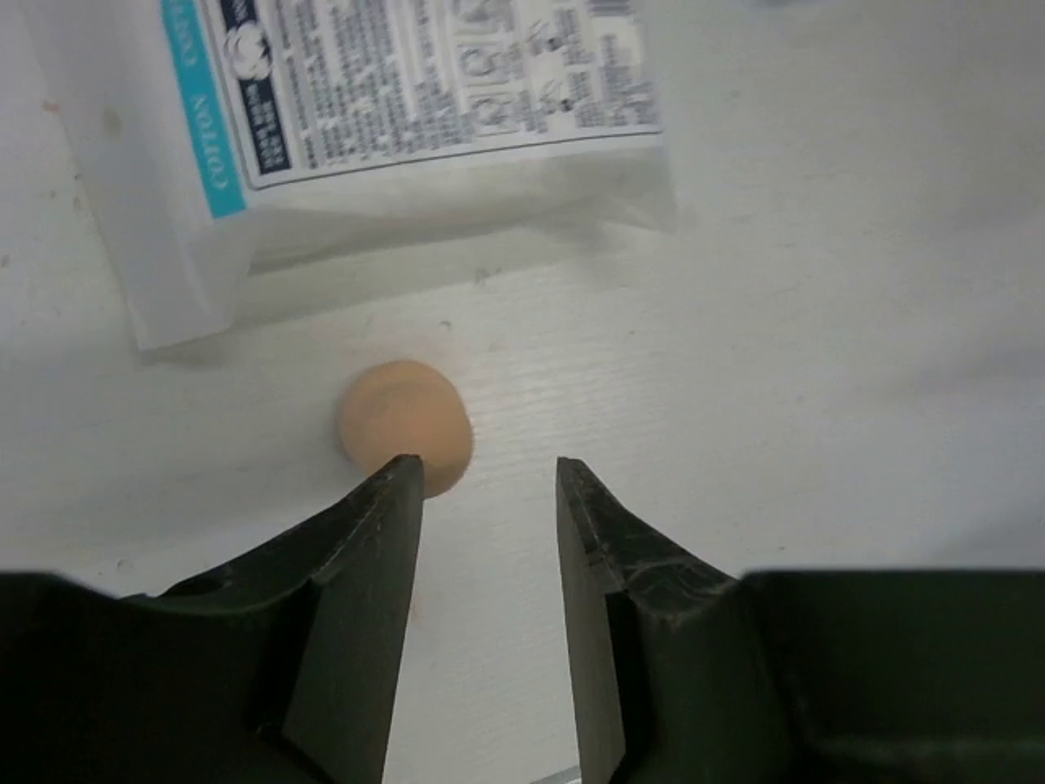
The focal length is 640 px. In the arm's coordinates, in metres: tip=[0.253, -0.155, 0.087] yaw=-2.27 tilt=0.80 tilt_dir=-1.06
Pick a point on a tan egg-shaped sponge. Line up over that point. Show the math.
Tan egg-shaped sponge: pixel (400, 409)
Spot straight below the gripper: (450, 440)
Error right in the image ~ -0.013 m
Error up in the image ~ 0.010 m
Image right, in the arm's axes = (cos(yaw), sin(yaw)) = (cos(-2.27), sin(-2.27)) = (-0.644, -0.765)
Image up, in the arm's axes = (-sin(yaw), cos(yaw)) = (0.765, -0.644)
Move = error right * image right + error up * image up = -0.013 * (-0.644, -0.765) + 0.010 * (0.765, -0.644) = (0.016, 0.004) m
Target = tip + move = (0.253, -0.155) + (0.016, 0.004) = (0.269, -0.151) m
Length of the move = sqrt(0.016**2 + 0.004**2) = 0.016 m
Lined up already (within 0.02 m)? 0.016 < 0.02, so yes
